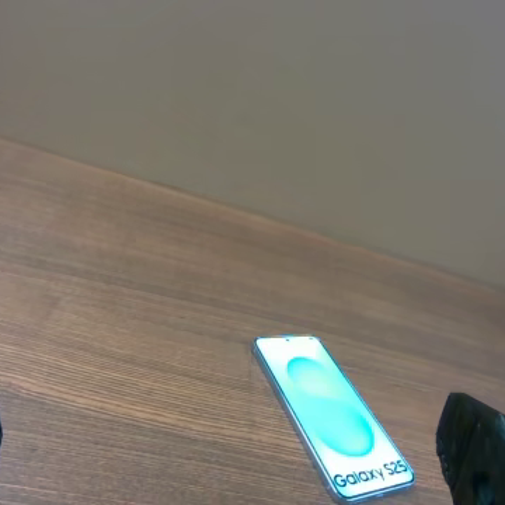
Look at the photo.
How far ahead of your fingertips is the phone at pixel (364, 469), counting only the way the gripper faces? Report lengths in centimetres.
14.3 cm.
In the image from the wrist camera, what shift lines the gripper up on the phone? Report lengths in centimetres.
Roughly 9.5 cm right and 19.7 cm down.
